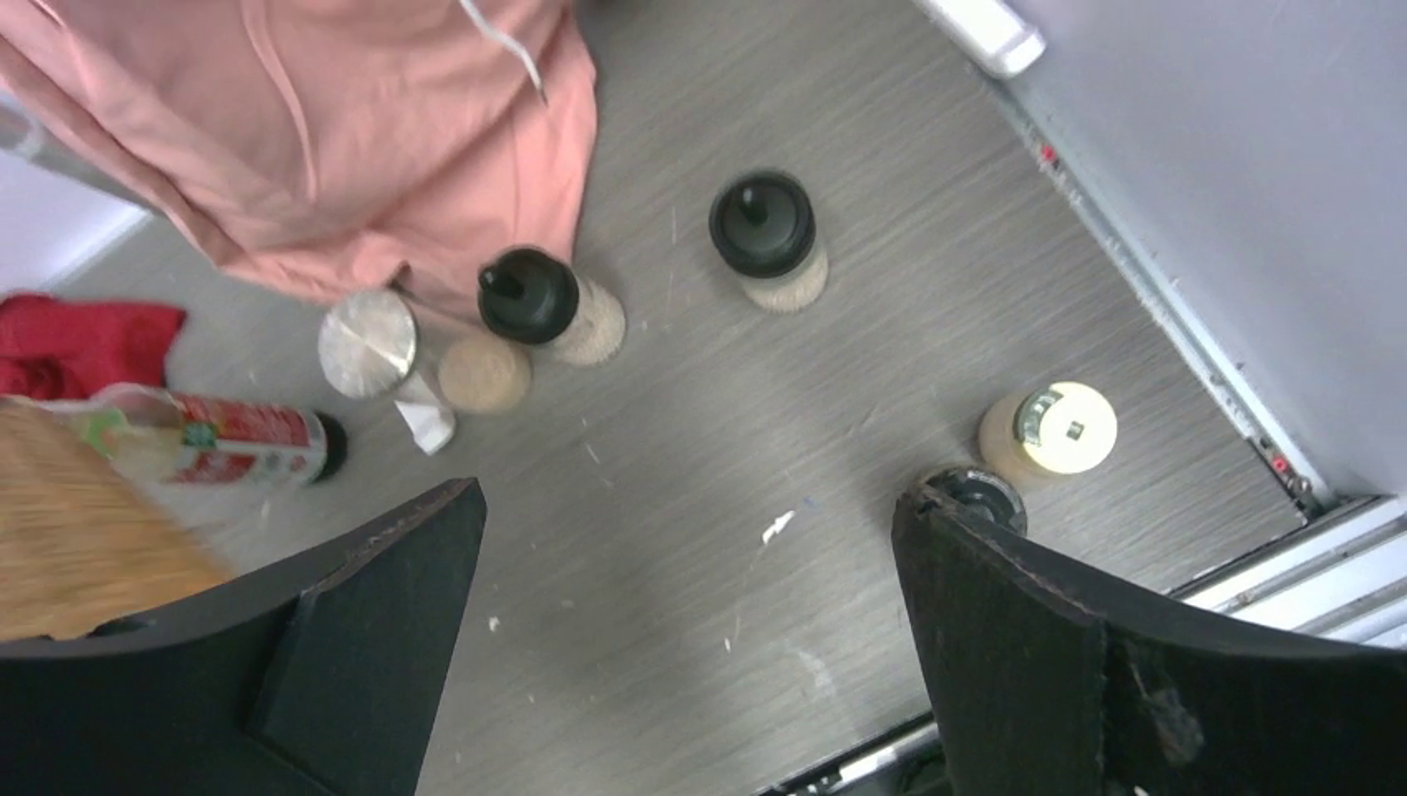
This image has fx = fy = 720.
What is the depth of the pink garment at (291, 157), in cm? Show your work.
Physical size ~ 30.7 cm
Edge pixels: (85, 157), (588, 157)
Size in pixels = 588 - 85 = 503 px
Depth = focal length * physical size / size in pixels = 720 * 30.7 / 503 = 43.9 cm
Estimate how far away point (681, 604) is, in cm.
51.7
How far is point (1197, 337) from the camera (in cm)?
47.4
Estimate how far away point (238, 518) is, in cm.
62.6
